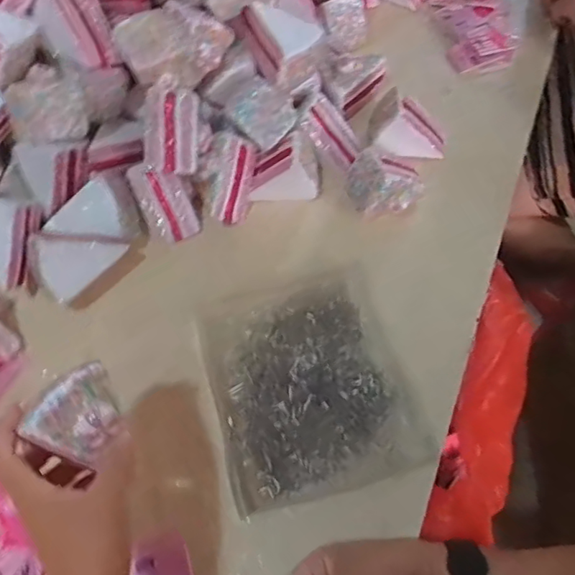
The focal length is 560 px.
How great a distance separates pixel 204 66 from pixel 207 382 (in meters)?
0.33

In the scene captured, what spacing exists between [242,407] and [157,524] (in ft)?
0.41

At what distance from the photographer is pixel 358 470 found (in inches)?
20.28

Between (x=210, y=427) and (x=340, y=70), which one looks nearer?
(x=210, y=427)

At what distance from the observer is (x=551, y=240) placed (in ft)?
3.94

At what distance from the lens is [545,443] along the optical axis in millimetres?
1385

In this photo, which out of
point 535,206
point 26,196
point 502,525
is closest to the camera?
point 26,196

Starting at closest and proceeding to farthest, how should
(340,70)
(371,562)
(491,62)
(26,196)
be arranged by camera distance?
(371,562), (26,196), (340,70), (491,62)

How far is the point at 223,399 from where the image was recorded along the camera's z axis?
0.54 metres

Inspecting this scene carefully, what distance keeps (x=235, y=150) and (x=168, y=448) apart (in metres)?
0.32

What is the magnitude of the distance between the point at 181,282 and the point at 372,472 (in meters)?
0.28

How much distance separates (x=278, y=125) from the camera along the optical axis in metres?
0.60

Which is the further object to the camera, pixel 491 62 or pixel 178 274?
pixel 491 62

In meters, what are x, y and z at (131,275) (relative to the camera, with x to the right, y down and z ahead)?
(-0.168, -0.013, 0.601)

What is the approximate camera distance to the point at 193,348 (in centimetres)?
56.8

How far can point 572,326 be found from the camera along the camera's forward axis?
1262 mm

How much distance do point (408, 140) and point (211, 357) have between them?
35.1 centimetres

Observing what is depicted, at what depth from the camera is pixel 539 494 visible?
142.6 centimetres

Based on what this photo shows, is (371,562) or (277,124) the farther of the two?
(277,124)

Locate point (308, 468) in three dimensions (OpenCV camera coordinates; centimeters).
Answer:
(2.0, 16.6, 51.4)

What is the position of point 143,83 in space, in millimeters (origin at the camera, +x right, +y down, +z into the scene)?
(-148, -209, 573)

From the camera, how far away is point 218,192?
604 mm

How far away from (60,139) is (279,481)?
1.299 feet
